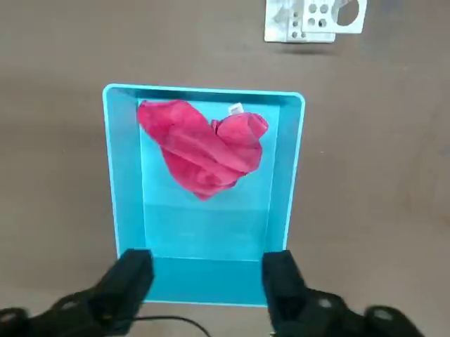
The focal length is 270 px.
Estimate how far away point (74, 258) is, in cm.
51.2
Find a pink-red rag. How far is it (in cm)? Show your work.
Location: (204, 150)
Edges: (189, 191), (203, 115)
Size in the image = √((203 - 189)² + (191 - 115)²) = 77 px
Actual size ≈ 11.8 cm
Distance = focal length × actual size / size in the image = 270 × 11.8 / 77 = 41.4 cm
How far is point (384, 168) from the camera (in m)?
0.456
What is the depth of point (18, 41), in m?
0.392
